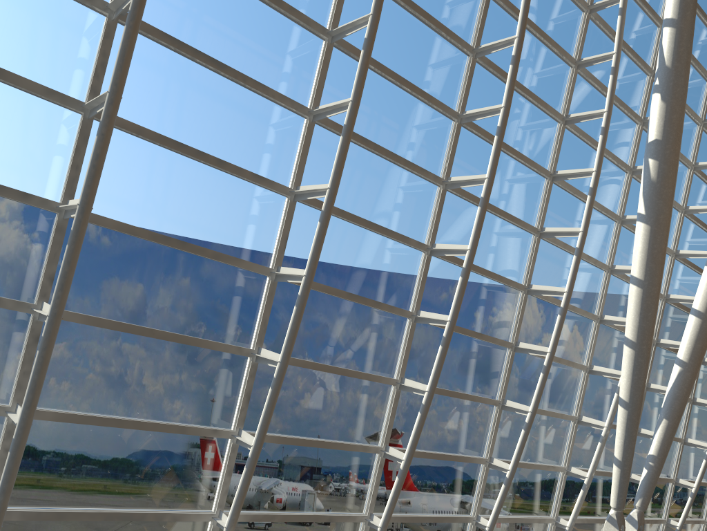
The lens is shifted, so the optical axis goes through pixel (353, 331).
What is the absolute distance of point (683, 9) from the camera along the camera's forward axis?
414 inches

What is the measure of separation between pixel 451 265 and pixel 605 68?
586 cm

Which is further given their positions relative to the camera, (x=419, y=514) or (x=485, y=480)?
(x=485, y=480)

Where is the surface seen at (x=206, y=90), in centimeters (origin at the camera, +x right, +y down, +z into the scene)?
(-179, -294, 743)

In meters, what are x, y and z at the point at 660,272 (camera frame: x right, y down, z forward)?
(5.55, -1.06, 11.01)

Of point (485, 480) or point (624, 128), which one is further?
point (624, 128)

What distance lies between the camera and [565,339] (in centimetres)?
1268

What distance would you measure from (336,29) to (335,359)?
14.9 ft

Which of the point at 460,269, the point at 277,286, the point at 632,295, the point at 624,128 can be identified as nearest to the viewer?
the point at 277,286

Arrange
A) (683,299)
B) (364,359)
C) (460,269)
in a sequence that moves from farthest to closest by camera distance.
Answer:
(683,299) > (460,269) > (364,359)

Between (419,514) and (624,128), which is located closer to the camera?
(419,514)

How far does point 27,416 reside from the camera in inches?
236

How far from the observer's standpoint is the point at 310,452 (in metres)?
9.02

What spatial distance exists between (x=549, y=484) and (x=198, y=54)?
1055 centimetres

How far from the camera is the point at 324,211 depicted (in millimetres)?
7518

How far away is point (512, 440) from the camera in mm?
11985

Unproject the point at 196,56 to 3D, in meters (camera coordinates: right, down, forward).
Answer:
(-1.87, -3.27, 7.23)

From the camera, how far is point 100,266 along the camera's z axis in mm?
6917

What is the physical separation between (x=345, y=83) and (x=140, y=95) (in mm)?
2984

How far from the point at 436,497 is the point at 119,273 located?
22.0 feet

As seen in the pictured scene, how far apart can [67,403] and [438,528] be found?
6.85m

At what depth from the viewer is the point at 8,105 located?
20.3 feet

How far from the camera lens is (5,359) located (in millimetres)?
6444
